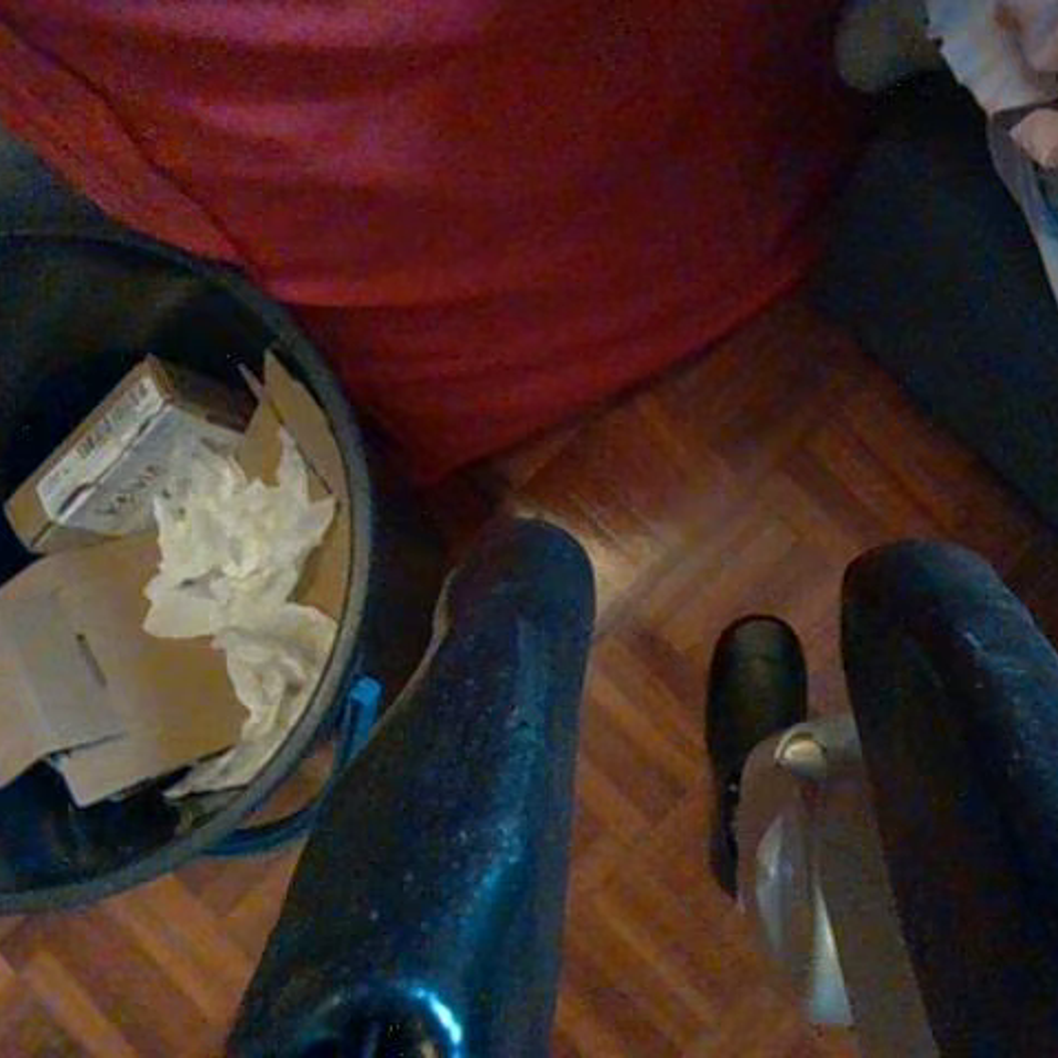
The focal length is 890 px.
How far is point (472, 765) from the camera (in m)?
0.06
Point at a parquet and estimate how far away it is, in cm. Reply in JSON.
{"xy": [721, 494], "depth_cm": 65.7}
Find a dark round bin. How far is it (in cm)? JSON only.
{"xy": [49, 309], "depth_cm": 45.4}
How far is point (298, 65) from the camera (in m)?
0.28
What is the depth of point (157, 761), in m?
0.47
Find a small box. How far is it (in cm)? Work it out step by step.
Pixel: (93, 486)
Opposite edges: (41, 551), (210, 381)
Size in the image = √((210 - 41)² + (551 - 381)²) = 240 px
True size ≈ 14.0 cm
Depth = focal length × true size / size in the image = 890 × 14.0 / 240 = 51.9 cm
